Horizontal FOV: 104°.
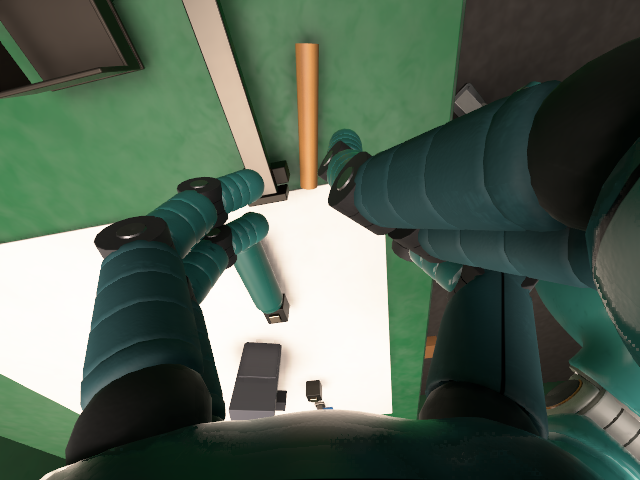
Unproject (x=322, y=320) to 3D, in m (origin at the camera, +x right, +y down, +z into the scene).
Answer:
(0.006, 0.200, 0.625)

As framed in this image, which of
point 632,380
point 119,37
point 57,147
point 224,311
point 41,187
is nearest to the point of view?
point 119,37

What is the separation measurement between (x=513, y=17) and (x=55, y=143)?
1.31 meters

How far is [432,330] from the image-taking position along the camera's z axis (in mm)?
1944

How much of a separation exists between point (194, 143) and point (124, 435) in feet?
1.36

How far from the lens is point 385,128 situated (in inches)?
14.46

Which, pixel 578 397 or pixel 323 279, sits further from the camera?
pixel 323 279

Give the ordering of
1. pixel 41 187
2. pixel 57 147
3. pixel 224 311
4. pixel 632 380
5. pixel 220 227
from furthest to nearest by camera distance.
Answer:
pixel 224 311
pixel 41 187
pixel 57 147
pixel 632 380
pixel 220 227

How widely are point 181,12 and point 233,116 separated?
0.409 feet

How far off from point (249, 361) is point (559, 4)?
4.873 ft

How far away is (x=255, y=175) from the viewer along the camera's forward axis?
4.44 inches

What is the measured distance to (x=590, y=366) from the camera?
13.49 inches

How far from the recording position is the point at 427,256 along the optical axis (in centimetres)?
7.9

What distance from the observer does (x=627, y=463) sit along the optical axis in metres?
0.26

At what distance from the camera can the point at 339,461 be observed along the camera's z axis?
1.11 inches

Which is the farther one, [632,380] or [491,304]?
[632,380]

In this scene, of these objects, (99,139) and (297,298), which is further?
(297,298)

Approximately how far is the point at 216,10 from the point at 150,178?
10.43 inches

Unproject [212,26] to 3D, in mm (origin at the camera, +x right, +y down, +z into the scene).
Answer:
(-110, -218, 256)

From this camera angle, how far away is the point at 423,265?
97 millimetres

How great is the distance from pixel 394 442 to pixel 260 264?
430 mm

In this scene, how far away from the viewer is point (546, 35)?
89.0cm

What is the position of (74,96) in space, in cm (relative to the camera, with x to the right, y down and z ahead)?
(-32.8, -19.2, 33.6)
